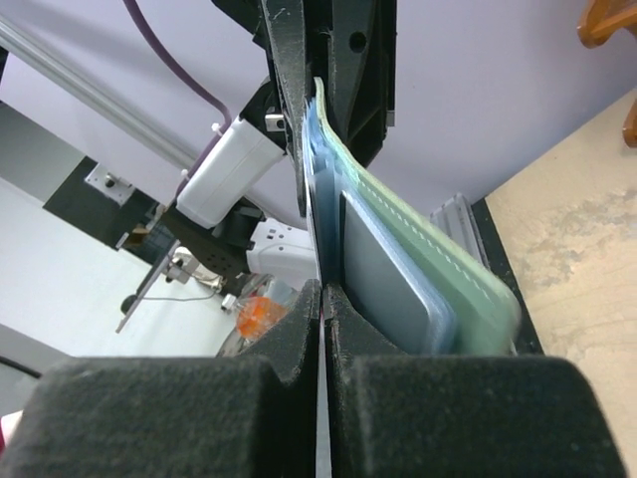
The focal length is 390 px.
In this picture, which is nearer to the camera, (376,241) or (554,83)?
(376,241)

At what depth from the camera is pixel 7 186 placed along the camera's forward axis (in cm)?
273.9

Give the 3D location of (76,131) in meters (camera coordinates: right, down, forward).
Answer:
(-0.625, -0.282, 0.969)

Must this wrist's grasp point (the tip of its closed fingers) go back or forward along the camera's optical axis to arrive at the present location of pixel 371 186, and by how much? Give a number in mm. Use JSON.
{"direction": "back", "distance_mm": 38}

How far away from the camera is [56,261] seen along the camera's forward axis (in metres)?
2.69

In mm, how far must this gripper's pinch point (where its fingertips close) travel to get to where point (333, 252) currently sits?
18

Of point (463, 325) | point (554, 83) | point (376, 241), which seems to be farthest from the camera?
point (554, 83)

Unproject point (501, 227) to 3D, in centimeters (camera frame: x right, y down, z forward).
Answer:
(28.2, -2.7, 62.3)

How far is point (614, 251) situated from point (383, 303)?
0.46 metres

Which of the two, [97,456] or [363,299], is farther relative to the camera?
[363,299]

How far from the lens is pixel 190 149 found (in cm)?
74.4

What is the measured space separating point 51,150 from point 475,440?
3.60 m

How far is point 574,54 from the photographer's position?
22.69 inches

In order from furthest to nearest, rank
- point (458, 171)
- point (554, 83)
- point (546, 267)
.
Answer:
point (458, 171)
point (554, 83)
point (546, 267)

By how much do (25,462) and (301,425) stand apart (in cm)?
3.5

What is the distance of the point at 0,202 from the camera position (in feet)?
8.76

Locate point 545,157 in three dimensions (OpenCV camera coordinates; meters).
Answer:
(0.359, -0.140, 0.629)

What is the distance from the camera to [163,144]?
720mm

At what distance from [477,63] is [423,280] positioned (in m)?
0.62

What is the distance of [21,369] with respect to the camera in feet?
7.82

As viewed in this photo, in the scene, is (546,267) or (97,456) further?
(546,267)

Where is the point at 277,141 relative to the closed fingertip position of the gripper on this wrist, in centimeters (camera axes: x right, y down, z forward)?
(-4.2, -10.7, 20.0)

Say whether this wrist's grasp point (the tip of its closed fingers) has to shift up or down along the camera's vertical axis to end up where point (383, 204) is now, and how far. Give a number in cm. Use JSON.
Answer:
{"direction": "up", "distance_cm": 2.7}

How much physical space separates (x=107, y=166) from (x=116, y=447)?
1183mm

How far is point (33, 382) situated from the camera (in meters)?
2.39

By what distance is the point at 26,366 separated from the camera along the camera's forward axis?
2370 millimetres

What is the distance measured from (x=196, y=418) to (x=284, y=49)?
18.7 centimetres
